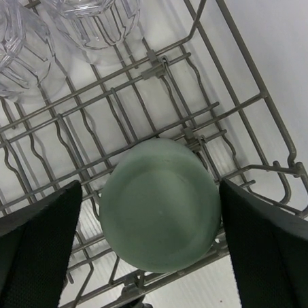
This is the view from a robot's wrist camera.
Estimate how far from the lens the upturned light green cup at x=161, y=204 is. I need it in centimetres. 12.7 cm.
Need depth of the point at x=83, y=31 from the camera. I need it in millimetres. It's roughly 204 mm from the lens.
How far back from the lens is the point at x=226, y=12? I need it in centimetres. It's roughly 17.7 cm from the lens.
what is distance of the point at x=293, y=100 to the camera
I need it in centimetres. The camera is 26.8 cm from the point at x=293, y=100.
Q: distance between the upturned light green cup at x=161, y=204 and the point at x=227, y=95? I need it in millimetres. ~177 mm
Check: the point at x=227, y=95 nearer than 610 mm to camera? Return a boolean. True
